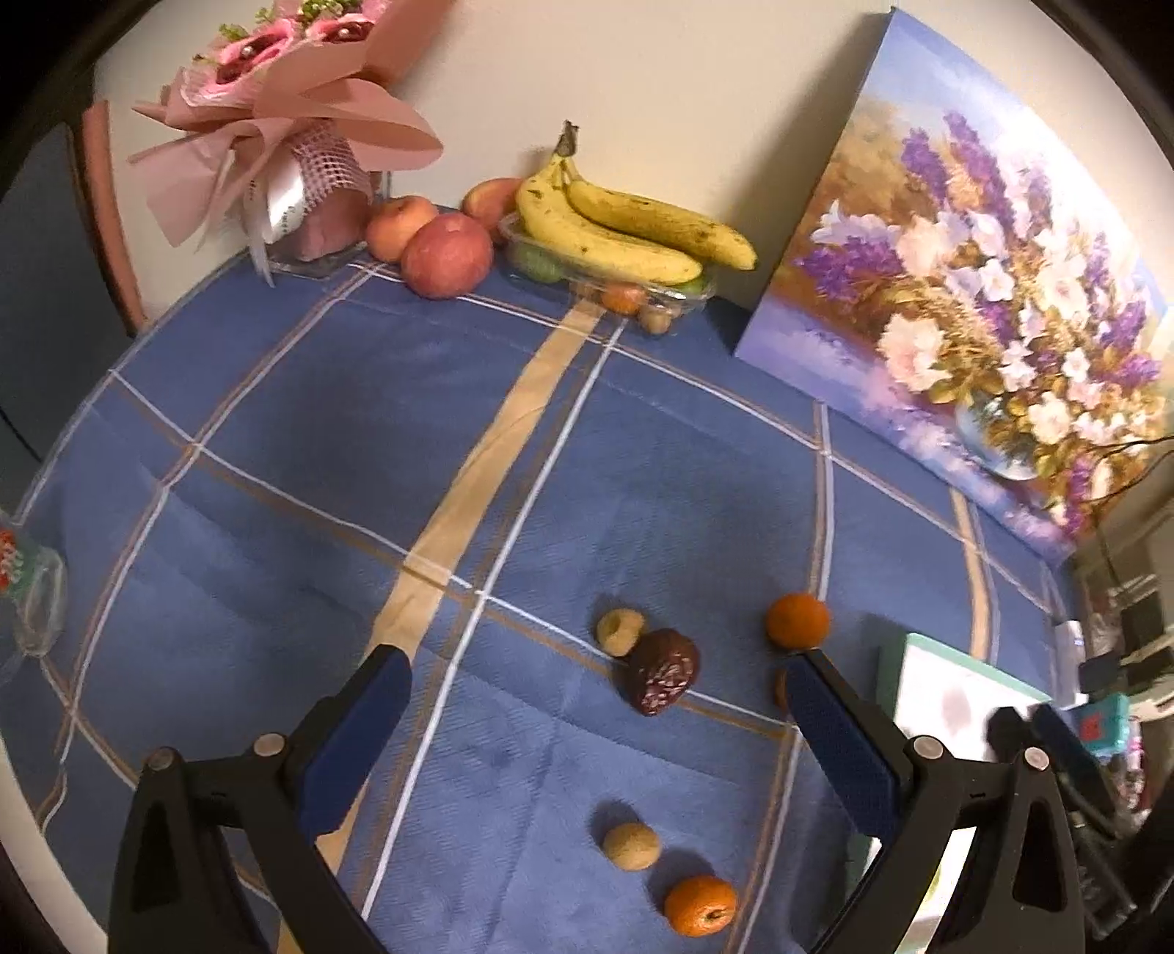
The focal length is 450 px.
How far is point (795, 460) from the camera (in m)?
0.327
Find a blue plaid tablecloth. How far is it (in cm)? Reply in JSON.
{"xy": [294, 454], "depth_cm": 23.6}
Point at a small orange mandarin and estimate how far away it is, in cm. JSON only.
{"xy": [798, 621], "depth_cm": 23.0}
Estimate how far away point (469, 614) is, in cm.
22.0
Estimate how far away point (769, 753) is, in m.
0.219
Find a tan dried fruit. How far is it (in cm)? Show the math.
Pixel: (620, 632)
Endpoints: (602, 650), (635, 610)
Span in the image = √((635 - 602)² + (650 - 610)²) = 52 px
Actual span ≈ 2.6 cm
Depth = focal length · actual span / span in the image = 450 · 2.6 / 52 = 22.5 cm
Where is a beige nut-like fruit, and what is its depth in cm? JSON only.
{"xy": [631, 845], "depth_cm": 16.6}
